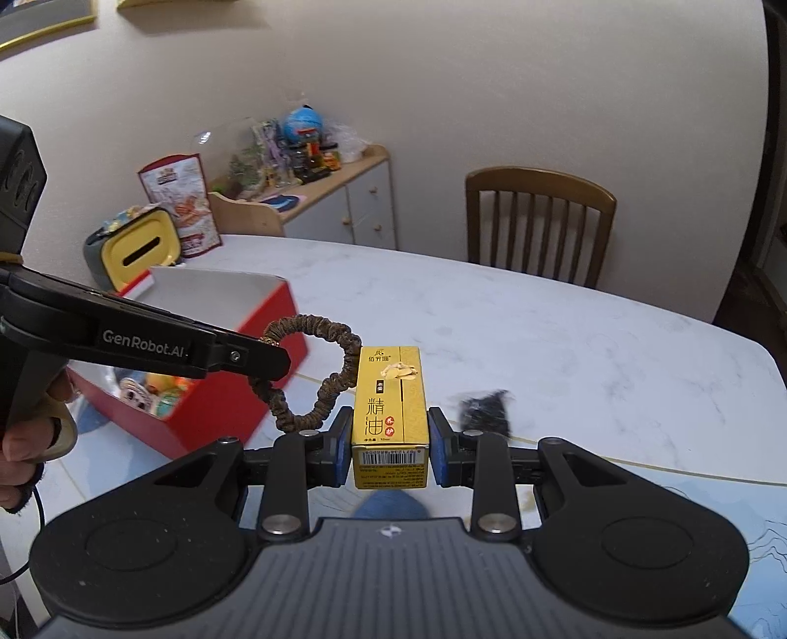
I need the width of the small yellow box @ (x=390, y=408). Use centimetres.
2.7 centimetres
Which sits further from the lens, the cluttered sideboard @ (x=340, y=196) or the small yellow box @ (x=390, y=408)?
the cluttered sideboard
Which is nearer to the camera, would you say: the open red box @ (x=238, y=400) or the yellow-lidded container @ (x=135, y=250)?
the open red box
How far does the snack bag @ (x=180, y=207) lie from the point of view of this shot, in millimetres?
658 millimetres
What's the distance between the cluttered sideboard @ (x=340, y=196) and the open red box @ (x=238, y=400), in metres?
0.745 metres
